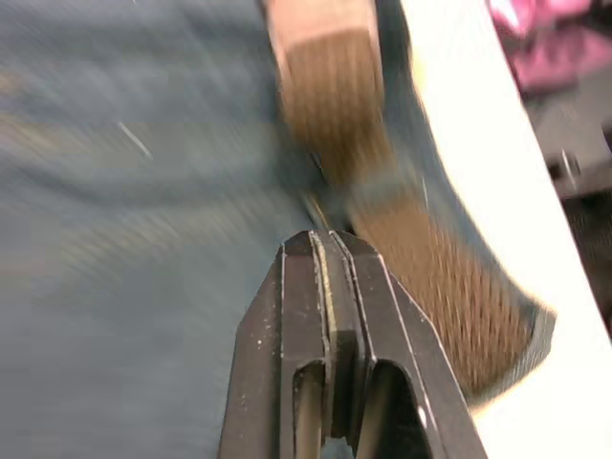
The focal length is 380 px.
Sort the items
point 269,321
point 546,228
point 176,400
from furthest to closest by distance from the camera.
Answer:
point 546,228
point 176,400
point 269,321

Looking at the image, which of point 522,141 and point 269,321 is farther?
point 522,141

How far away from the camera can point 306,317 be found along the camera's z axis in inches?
2.44

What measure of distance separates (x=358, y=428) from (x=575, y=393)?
6.11 inches

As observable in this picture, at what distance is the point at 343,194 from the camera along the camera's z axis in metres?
0.155

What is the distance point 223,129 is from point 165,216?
1.87 inches

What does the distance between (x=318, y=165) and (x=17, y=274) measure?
11.4 centimetres

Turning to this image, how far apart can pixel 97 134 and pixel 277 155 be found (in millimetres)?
72

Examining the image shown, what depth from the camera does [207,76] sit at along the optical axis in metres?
0.171

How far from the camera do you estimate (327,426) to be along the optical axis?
0.063 metres

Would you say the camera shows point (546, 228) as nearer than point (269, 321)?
No

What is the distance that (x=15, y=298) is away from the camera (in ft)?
0.381

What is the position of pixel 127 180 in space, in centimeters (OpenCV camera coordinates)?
(-6.7, -1.8, 14.1)

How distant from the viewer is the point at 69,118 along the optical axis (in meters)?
0.146

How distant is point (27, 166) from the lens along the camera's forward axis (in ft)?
0.437

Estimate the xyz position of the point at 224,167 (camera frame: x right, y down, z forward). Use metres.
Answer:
(-0.033, -0.025, 0.155)

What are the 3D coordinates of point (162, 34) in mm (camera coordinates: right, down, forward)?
(-67, -91, 176)

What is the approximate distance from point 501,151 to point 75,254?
0.227 meters

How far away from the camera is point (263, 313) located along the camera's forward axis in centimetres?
6.5

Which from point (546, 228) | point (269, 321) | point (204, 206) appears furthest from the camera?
point (546, 228)

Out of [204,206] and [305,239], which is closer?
[305,239]

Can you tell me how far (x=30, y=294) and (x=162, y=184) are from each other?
0.185 ft

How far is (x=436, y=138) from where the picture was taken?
212mm
